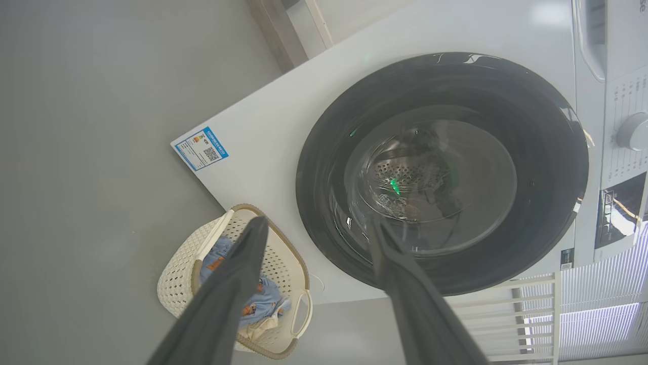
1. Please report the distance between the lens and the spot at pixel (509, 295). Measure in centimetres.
157.0 cm
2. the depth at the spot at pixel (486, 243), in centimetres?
48.1 cm
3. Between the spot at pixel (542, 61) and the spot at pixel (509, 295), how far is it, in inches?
70.6 in
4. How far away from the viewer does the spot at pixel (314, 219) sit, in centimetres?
49.7 cm
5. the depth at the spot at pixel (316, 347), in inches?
30.2 in
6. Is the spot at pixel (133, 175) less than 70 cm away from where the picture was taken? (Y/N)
Y
